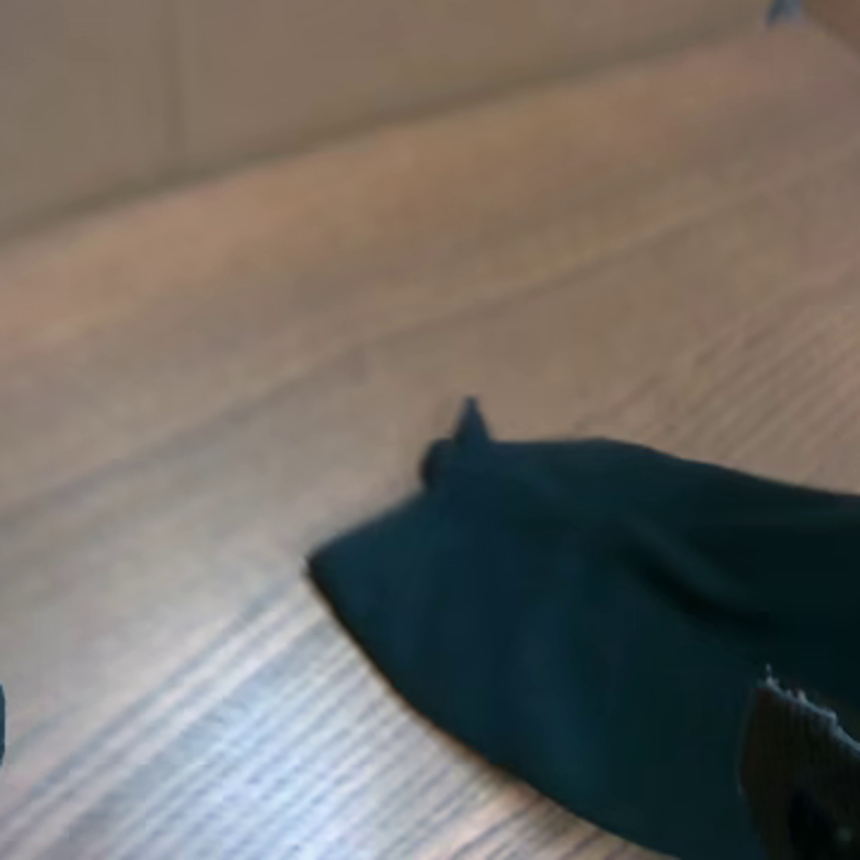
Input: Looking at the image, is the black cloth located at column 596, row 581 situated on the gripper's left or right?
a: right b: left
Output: a
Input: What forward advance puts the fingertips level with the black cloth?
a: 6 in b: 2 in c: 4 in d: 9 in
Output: d
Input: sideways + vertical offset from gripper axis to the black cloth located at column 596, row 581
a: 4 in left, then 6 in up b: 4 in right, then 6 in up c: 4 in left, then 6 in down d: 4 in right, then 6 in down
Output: d
